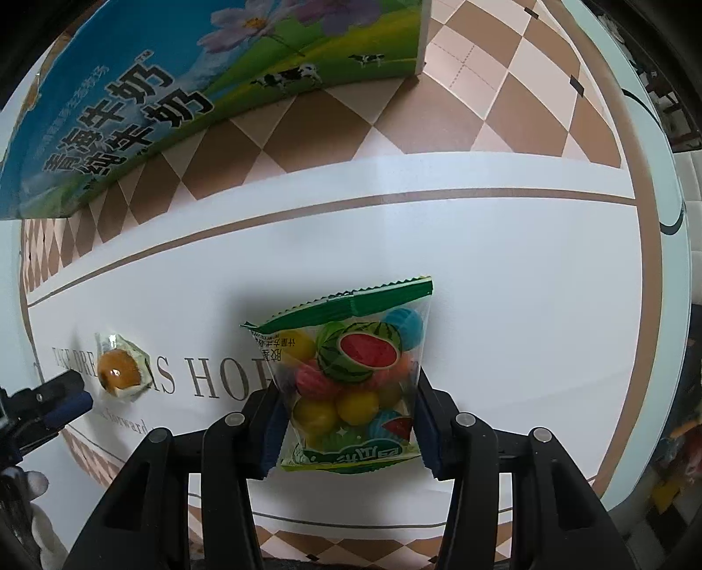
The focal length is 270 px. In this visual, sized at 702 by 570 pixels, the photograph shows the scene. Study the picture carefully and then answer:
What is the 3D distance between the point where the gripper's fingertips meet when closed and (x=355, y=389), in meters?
0.047

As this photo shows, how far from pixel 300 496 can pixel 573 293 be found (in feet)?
0.612

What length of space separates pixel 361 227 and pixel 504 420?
11.4 centimetres

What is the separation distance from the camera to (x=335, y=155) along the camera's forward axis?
0.105 m

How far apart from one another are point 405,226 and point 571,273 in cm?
8.3

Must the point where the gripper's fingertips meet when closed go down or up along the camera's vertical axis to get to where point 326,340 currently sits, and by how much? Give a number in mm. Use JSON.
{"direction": "up", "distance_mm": 24}

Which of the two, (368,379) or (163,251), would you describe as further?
(163,251)

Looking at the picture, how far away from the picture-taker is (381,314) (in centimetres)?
7.9

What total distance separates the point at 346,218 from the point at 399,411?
0.253 ft

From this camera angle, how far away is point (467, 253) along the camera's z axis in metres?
0.102

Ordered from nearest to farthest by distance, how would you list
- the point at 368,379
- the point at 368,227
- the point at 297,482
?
the point at 368,379 → the point at 368,227 → the point at 297,482

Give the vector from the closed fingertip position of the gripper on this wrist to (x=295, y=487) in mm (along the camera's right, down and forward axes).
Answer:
(-33, 77, 1)

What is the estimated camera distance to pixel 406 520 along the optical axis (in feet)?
0.406

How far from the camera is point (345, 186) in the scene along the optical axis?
0.106 metres

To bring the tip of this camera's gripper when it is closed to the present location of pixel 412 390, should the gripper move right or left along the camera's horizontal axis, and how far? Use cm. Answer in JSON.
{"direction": "right", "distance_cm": 2.1}

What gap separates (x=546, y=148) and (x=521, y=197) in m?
0.035

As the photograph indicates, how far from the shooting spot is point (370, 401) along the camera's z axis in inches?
3.29

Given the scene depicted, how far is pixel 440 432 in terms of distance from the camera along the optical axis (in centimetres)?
7.1

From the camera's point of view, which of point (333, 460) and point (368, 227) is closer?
point (333, 460)

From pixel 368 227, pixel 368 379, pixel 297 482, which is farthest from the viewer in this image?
pixel 297 482

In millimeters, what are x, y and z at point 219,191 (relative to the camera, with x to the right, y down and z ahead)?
(-62, -52, 114)

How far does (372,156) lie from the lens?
0.103 meters

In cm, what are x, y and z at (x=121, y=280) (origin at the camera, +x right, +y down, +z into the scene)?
(-14.8, -1.1, 13.1)

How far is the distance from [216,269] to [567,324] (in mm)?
170

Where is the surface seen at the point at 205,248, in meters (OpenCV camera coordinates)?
(-0.070, -0.024, 0.118)

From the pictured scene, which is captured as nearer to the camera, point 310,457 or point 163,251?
point 310,457

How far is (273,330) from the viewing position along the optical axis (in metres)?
0.081
